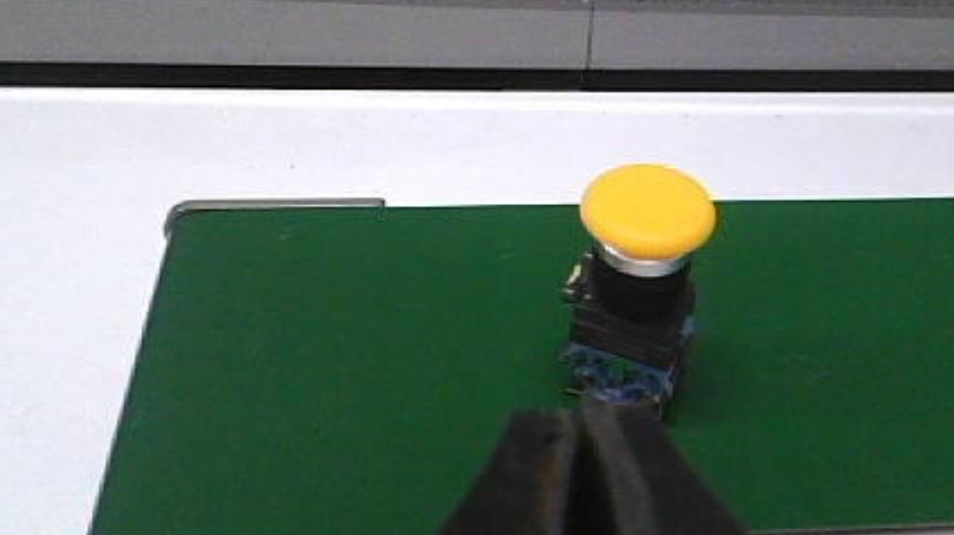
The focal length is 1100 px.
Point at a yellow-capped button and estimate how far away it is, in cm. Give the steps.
Location: (646, 210)
Endpoints: (581, 212), (714, 212)
Size in pixels = 714 - 581 = 133 px
Real size ≈ 3.6 cm
Depth = focal length × real size / size in pixels = 1100 × 3.6 / 133 = 29.8 cm
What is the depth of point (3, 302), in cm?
46.1
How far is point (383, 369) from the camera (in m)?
0.358
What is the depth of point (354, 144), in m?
0.559
